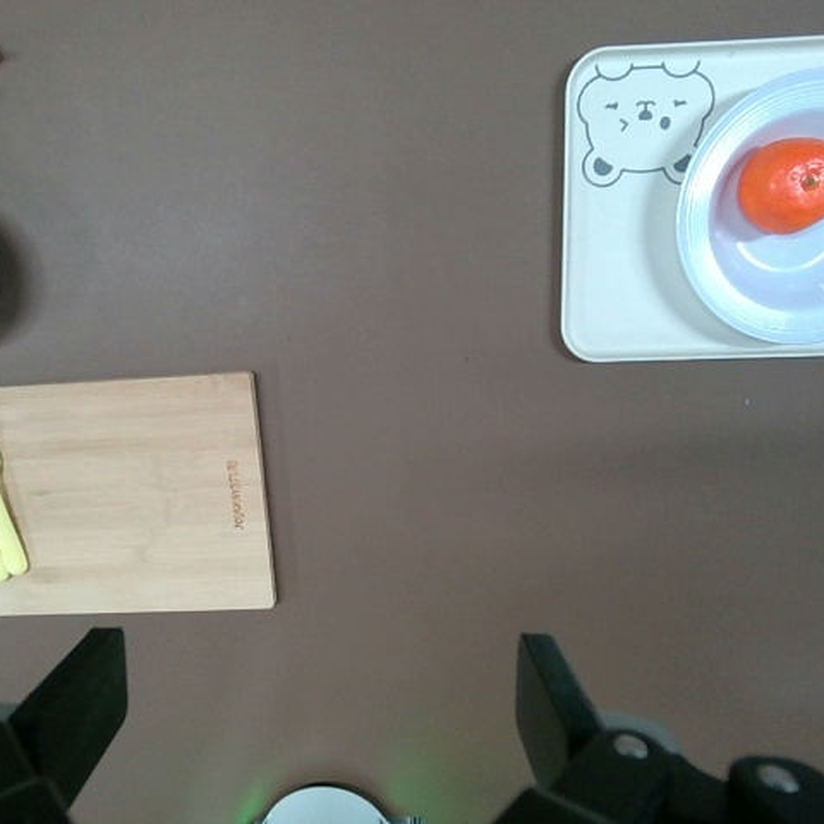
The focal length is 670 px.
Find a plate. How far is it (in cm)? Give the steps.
Position in the image: (814, 284)
Opposite edges: (792, 74), (792, 342)
Size in the image = 342 - 74 = 268 px
Actual size ≈ 22.7 cm
Distance from the camera = focal length * actual size / size in the image = 670 * 22.7 / 268 = 56.8 cm
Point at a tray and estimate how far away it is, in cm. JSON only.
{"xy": [630, 308], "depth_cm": 60.2}
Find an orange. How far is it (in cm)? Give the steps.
Position in the image: (792, 187)
Opposite edges: (793, 138), (793, 232)
Size in the image = 232 - 138 = 94 px
Actual size ≈ 7.5 cm
Distance from the camera = focal length * actual size / size in the image = 670 * 7.5 / 94 = 53.5 cm
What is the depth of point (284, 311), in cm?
62.3
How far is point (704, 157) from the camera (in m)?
0.564
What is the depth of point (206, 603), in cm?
67.2
